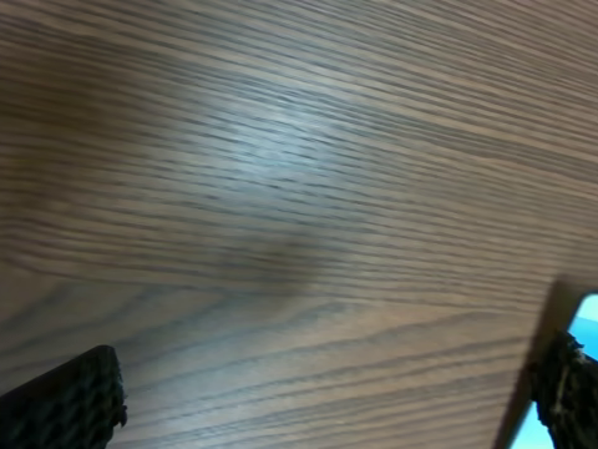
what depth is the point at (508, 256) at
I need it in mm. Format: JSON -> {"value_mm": 216}
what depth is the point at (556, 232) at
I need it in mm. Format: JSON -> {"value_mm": 222}
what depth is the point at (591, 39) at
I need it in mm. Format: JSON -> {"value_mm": 204}
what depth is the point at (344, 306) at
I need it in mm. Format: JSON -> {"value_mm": 194}
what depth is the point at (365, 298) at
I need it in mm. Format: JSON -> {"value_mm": 196}
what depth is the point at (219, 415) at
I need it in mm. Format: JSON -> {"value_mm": 187}
